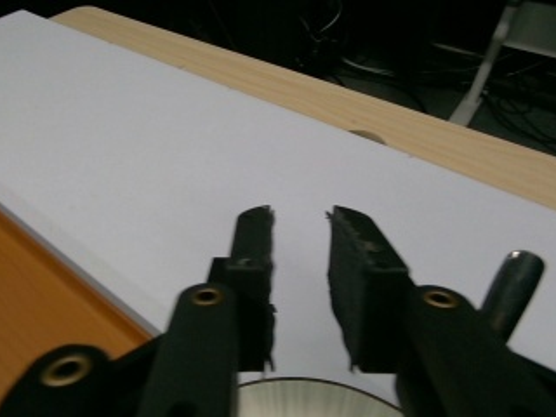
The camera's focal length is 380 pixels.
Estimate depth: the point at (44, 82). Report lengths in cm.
About 41.9 cm.
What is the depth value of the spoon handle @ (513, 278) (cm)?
About 9.8 cm.
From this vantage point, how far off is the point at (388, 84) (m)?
About 1.652 m.
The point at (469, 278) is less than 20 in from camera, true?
Yes.
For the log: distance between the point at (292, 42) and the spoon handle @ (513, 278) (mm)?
About 1491 mm.
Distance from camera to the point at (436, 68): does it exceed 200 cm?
No.
